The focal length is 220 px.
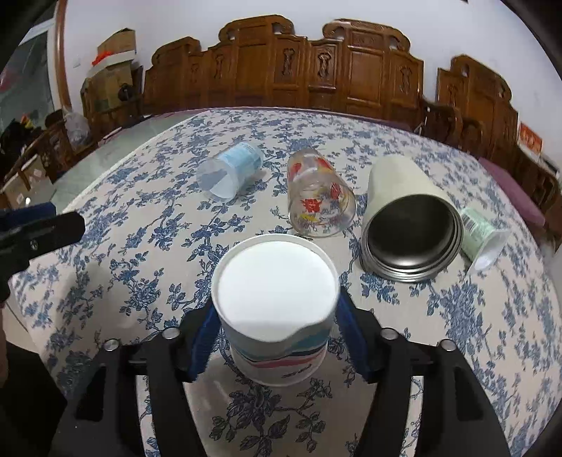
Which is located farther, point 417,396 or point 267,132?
point 267,132

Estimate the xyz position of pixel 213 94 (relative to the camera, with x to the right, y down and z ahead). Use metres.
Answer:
(-0.465, -0.999, 1.223)

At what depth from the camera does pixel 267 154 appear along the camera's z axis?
1.186ft

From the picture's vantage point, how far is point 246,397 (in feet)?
0.380

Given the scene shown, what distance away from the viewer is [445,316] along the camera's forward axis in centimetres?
14.7

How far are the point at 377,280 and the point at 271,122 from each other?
0.493m

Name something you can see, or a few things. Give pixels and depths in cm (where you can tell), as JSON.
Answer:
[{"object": "printed glass", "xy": [319, 195]}, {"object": "clear plastic cup", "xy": [230, 172]}, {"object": "white paper cup", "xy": [276, 299], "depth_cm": 8.2}, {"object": "cream steel tumbler", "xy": [410, 218], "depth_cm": 17.3}, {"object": "small green cup", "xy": [483, 236]}]

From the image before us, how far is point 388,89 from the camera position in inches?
35.83

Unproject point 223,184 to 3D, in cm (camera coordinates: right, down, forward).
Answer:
(-6.9, -6.5, 25.4)

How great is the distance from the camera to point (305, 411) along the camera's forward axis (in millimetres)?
108

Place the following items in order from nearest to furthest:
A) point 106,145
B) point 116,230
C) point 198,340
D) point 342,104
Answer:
point 198,340 → point 116,230 → point 106,145 → point 342,104

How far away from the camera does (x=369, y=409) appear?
4.11 inches

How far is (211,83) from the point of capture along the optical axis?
1.183 meters

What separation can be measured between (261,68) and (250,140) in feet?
3.539

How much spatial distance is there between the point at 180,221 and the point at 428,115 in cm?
112.2

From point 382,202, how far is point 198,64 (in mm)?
1706

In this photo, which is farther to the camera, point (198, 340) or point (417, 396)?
point (417, 396)

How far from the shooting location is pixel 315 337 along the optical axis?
0.087 m
